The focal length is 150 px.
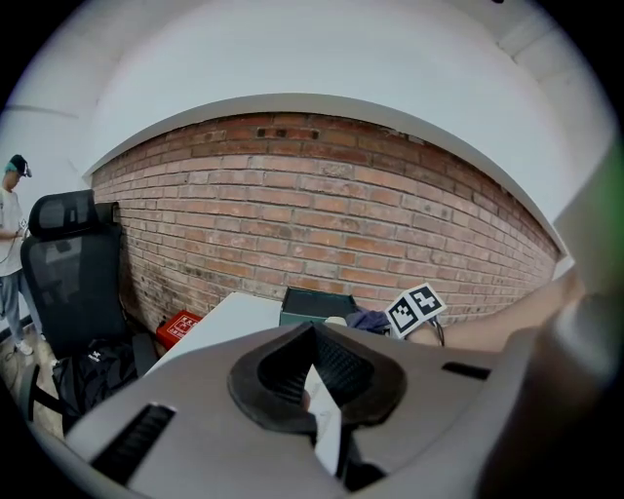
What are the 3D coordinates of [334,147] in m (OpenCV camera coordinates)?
(0.080, -0.345, 0.440)

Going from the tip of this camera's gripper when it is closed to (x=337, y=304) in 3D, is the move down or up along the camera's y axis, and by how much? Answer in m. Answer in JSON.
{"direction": "down", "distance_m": 0.138}

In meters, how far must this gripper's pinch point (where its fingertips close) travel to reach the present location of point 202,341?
0.41

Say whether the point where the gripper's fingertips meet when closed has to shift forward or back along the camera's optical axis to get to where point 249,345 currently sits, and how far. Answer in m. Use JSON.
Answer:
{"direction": "back", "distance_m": 0.038}

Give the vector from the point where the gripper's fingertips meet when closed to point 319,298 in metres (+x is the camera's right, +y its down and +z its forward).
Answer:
(0.020, 0.123, 0.393)

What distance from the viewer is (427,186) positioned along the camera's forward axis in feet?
1.44

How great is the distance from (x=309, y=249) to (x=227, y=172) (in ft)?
1.42

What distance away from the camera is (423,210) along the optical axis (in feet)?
1.51

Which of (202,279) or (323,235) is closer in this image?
(323,235)

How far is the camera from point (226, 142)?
1.498 ft

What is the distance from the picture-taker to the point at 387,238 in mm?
490

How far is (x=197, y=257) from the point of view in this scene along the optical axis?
1.846 ft

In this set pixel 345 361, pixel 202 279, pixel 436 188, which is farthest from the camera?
pixel 202 279

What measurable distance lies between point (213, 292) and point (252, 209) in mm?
430

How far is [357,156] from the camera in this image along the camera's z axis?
1.447 ft

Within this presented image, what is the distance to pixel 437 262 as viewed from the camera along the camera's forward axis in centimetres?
49.3

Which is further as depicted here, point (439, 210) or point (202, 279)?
point (202, 279)

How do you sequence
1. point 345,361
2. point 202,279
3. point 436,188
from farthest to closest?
point 202,279
point 436,188
point 345,361

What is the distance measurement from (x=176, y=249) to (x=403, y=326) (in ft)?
2.93

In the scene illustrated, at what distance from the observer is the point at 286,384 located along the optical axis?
7.0 centimetres

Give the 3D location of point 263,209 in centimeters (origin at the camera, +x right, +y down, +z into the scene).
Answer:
(-16.9, -14.2, 50.1)

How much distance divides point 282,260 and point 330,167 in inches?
14.57

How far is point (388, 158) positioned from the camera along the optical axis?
43.2 cm

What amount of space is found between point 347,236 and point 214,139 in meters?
0.66

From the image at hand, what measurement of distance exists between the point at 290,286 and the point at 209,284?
0.39 meters

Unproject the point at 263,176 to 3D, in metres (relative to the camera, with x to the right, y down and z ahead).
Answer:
(-0.169, -0.257, 0.480)

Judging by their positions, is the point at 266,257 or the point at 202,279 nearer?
the point at 266,257
